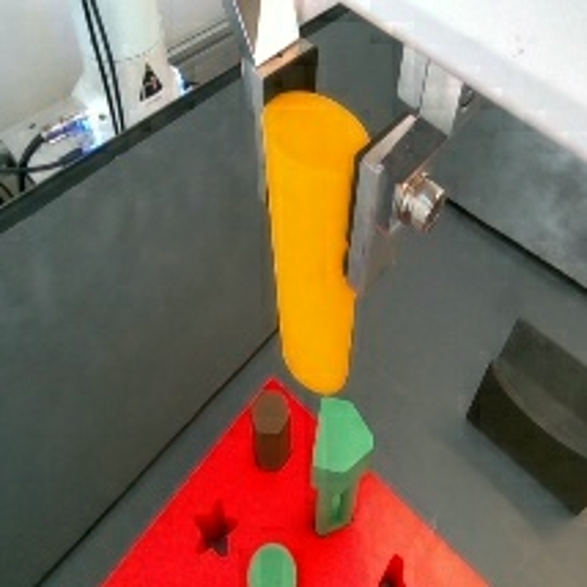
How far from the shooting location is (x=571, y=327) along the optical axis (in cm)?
51.8

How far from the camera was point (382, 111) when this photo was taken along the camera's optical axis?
0.61 meters

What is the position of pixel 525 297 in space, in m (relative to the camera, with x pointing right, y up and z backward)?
(0.296, -0.004, -0.544)

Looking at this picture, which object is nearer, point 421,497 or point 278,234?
point 278,234

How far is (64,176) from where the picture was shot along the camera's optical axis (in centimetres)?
40.4

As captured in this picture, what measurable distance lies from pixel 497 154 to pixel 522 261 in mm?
118

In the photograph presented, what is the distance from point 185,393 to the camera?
44.9cm

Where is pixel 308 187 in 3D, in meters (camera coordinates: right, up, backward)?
(0.004, 0.023, -0.125)

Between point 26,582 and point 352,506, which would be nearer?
point 352,506

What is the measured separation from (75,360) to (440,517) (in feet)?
1.18

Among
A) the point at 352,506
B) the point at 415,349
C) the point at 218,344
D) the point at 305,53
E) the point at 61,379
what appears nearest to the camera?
the point at 305,53

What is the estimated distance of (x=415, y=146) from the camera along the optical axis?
0.373ft

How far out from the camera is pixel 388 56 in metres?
0.62

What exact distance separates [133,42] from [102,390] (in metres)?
0.34

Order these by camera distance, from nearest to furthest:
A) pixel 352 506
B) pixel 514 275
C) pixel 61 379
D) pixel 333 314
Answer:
pixel 333 314 < pixel 352 506 < pixel 61 379 < pixel 514 275

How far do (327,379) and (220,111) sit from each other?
35.6cm

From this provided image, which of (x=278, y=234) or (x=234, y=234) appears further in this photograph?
(x=234, y=234)

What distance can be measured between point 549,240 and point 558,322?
0.290 feet

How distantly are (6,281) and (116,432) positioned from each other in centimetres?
13.9

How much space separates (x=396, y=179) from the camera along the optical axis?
4.47 inches

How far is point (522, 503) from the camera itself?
407 millimetres

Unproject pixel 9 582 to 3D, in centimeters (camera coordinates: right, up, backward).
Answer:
(-24.1, -18.4, -35.7)

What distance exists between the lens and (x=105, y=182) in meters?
0.41
